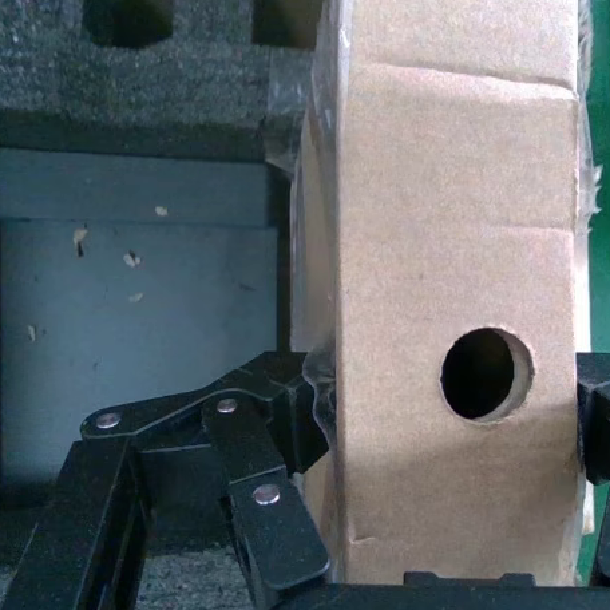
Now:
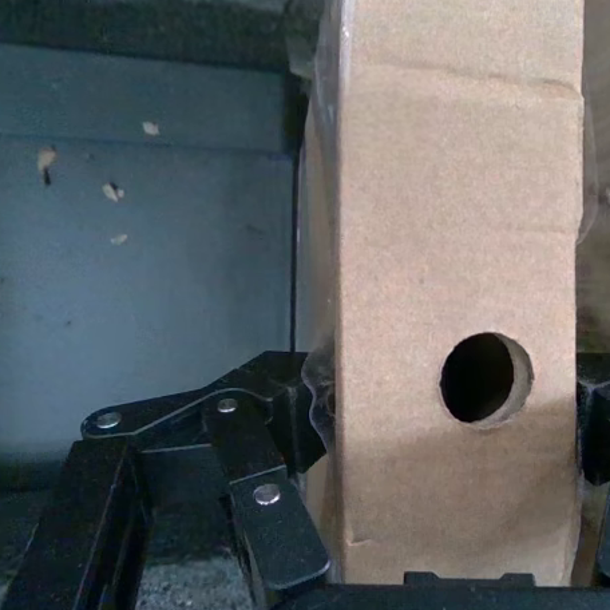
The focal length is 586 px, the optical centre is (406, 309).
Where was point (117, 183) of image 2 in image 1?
[135, 253]
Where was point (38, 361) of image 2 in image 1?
[69, 397]
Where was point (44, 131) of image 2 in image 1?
[79, 216]
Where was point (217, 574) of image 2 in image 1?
[207, 563]
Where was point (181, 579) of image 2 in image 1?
[179, 567]
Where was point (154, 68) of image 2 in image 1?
[165, 164]
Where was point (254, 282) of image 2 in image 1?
[245, 330]
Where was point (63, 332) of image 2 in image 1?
[90, 373]
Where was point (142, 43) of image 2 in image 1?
[155, 148]
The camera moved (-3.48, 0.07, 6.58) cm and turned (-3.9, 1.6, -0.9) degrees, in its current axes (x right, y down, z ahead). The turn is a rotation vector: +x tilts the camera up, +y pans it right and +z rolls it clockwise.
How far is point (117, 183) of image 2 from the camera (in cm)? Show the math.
Same point in image 1: (135, 253)
Lens distortion: small
Corrected for the turn = (135, 253) rotated by (3.9, -1.6, 0.9) degrees = (114, 207)
Disparity in y = 207 - 183 = 24 px
Pixels from centre = 207 - 309 = -102 px
Depth = (focal length × move down - pixels from centre × move ahead) / disparity = (586 × 0.07 - (-102) × 6.58) / 24 = (41.02 - (-671.16)) / 24 = 712.18 / 24 = 29.7 cm
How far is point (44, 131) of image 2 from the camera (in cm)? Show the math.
Same point in image 1: (79, 216)
Lens distortion: small
Corrected for the turn = (79, 216) rotated by (3.9, -1.6, 0.9) degrees = (54, 167)
Disparity in y = 167 - 131 = 36 px
Pixels from centre = 167 - 309 = -142 px
Depth = (focal length × move down - pixels from centre × move ahead) / disparity = (586 × 0.07 - (-142) × 6.58) / 36 = (41.02 - (-934.36)) / 36 = 975.38 / 36 = 27.1 cm
